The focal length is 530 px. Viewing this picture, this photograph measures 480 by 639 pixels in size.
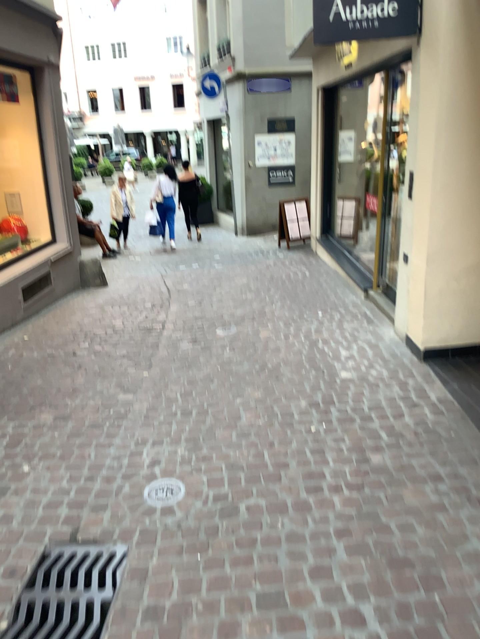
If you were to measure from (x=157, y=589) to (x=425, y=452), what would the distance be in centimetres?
155

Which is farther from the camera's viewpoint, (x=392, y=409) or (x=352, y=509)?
(x=392, y=409)

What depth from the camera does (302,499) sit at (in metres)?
2.46

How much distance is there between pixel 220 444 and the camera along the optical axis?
298cm

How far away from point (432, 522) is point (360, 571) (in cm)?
45

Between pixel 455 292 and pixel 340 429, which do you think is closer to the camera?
pixel 340 429

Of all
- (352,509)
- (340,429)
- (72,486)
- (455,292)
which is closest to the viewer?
(352,509)

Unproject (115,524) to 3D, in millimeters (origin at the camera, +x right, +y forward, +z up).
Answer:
(-555, 2371, -949)

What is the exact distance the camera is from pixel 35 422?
3.34 metres

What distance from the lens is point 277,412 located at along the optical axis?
3.34m

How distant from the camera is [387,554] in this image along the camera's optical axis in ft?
6.82

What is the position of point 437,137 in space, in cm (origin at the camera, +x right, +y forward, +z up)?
(132, 351, 116)

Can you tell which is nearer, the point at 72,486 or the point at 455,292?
the point at 72,486

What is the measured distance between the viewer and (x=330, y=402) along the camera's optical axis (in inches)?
135

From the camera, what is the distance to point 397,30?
12.2 feet

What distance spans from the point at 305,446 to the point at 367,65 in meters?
3.01

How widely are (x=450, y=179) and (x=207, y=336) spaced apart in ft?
8.05

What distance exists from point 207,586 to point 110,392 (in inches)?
79.5

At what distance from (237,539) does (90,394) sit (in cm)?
188

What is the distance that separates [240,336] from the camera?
15.9 feet

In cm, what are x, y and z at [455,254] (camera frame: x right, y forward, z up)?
(152, 372, 41)

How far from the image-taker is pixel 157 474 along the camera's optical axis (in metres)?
2.73

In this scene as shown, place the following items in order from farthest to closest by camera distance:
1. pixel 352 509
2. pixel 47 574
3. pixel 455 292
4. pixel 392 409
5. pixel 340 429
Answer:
pixel 455 292 → pixel 392 409 → pixel 340 429 → pixel 352 509 → pixel 47 574
